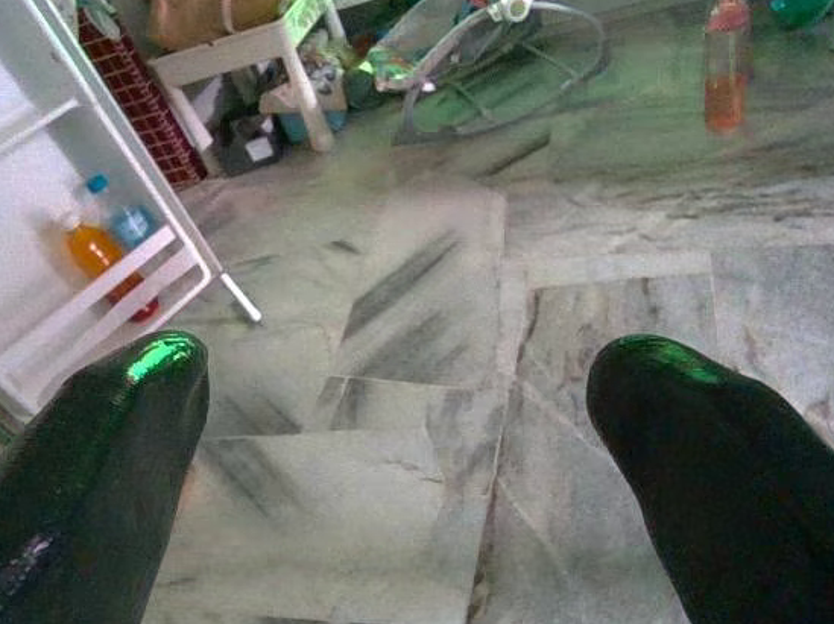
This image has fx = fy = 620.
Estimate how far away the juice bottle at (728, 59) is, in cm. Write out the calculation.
True size ≈ 8.6 cm
Endpoints: (705, 59), (748, 59)
Size in the image = 748 - 705 = 43 px
Depth = focal length × true size / size in the image = 620 × 8.6 / 43 = 124.0 cm
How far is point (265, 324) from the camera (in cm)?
135.0
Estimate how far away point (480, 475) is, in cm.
92.2
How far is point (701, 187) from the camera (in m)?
1.230
